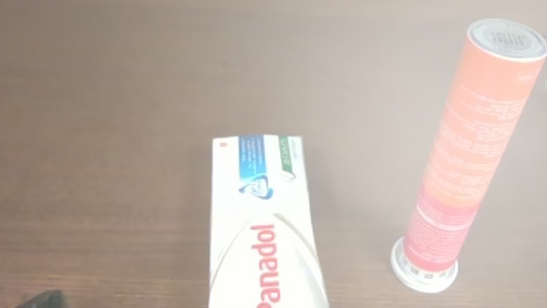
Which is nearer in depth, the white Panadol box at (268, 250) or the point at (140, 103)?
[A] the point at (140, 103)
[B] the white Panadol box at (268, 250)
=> [B]
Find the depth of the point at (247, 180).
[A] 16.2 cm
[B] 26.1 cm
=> [B]
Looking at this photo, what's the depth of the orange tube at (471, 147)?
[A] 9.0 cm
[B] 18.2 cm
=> [B]
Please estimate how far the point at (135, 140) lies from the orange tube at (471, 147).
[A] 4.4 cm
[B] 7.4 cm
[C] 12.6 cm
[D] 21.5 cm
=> [D]
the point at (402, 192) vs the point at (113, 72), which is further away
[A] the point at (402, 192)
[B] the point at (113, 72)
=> [B]
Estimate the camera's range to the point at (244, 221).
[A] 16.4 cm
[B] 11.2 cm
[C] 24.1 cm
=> [C]
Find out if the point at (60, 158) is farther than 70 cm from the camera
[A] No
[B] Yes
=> [A]
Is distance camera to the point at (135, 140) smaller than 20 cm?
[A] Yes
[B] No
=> [B]
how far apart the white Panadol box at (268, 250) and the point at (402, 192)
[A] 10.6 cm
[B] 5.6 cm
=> [A]
